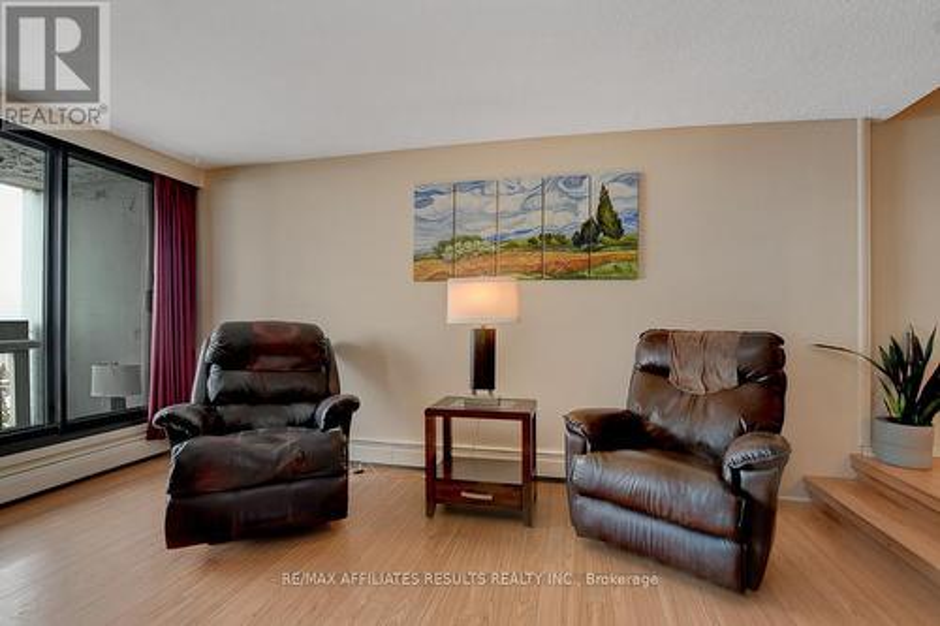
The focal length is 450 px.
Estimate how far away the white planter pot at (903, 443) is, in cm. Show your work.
Endpoints: (871, 443), (933, 443)
Real size: about 34.0 cm
Size in pixels = 933 - 871 = 62 px
Depth = focal length * real size / size in pixels = 450 * 34.0 / 62 = 246.8 cm
